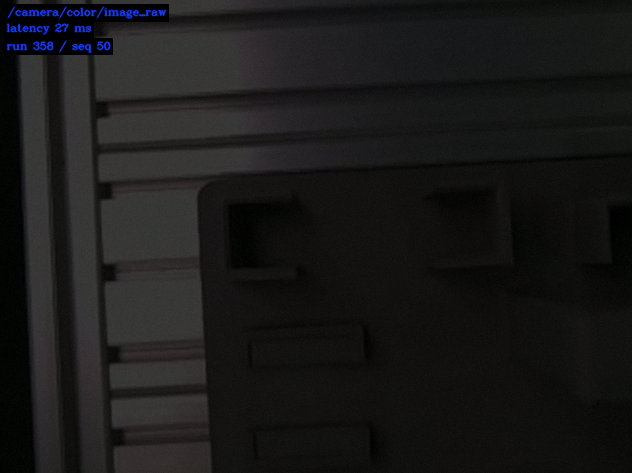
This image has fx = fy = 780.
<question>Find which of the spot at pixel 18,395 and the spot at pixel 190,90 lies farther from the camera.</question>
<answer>the spot at pixel 18,395</answer>
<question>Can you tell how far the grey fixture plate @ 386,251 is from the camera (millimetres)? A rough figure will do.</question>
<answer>about 368 mm</answer>
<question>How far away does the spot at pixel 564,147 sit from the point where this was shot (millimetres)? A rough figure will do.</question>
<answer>about 374 mm</answer>
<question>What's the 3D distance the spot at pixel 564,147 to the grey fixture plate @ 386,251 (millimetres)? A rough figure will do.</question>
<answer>about 102 mm</answer>
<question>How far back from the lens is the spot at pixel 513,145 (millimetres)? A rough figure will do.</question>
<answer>about 375 mm</answer>
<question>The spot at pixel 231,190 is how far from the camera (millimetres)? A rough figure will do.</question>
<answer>about 371 mm</answer>
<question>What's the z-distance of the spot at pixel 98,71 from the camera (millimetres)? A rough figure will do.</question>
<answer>about 380 mm</answer>
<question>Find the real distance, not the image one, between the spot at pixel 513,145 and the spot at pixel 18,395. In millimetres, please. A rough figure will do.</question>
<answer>about 1025 mm</answer>
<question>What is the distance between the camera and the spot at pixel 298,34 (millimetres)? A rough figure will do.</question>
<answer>about 378 mm</answer>
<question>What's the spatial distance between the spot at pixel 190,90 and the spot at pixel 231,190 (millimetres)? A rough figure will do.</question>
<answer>about 54 mm</answer>
